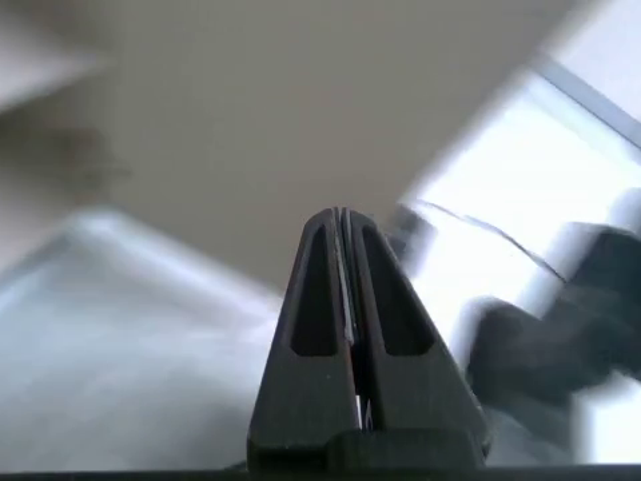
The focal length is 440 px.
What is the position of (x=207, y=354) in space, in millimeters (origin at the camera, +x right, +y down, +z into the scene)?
(-209, 212, 801)

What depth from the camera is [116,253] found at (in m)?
0.803

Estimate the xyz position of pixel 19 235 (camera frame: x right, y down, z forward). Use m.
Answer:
(-0.442, -0.007, 0.626)

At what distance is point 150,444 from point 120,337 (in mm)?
183

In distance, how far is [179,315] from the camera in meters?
0.809

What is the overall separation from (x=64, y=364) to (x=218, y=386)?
0.253 meters

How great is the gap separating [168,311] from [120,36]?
1.624ft

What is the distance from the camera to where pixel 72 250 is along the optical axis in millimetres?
763

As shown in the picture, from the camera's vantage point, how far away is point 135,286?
792 mm

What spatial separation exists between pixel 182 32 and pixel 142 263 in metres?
0.502

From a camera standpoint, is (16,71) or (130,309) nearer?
(16,71)

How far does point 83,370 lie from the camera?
68.9cm

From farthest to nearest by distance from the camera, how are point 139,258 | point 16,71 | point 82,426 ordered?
point 139,258 → point 82,426 → point 16,71

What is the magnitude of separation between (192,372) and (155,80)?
1.663 feet

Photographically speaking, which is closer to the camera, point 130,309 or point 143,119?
point 143,119

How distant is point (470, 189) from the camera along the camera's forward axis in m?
1.216

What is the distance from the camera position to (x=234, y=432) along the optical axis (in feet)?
2.455

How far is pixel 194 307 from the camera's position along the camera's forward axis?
83.0 centimetres

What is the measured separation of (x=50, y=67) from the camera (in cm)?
45.5

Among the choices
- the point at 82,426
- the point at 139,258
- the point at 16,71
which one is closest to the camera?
the point at 16,71

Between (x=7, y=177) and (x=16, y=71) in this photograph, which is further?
(x=7, y=177)

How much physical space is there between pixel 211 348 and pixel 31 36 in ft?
1.827

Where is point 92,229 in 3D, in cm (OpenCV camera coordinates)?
(-42.2, -2.1, 79.8)
